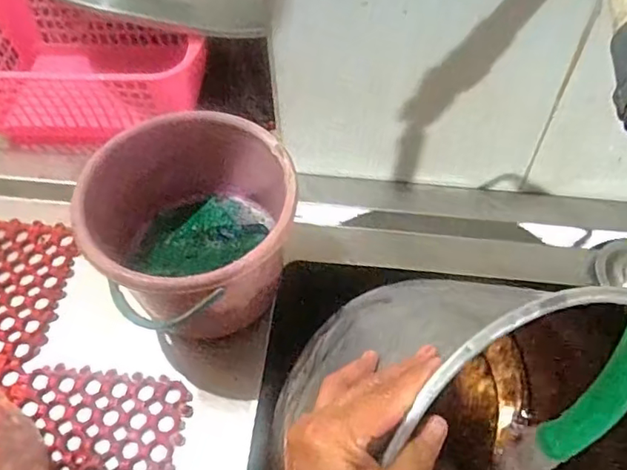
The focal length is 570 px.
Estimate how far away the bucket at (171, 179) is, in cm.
49.5
